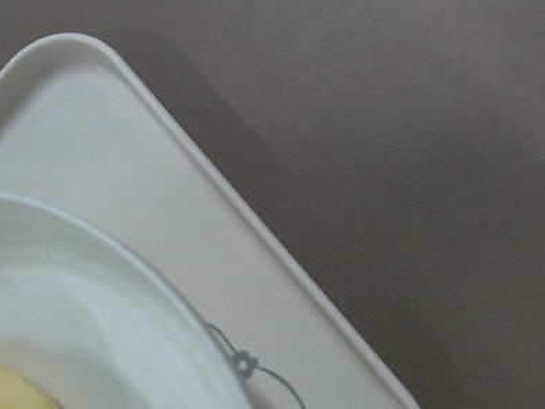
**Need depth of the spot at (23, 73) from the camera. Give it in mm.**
267

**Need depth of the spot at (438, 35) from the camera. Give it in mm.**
219

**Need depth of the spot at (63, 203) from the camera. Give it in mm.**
258

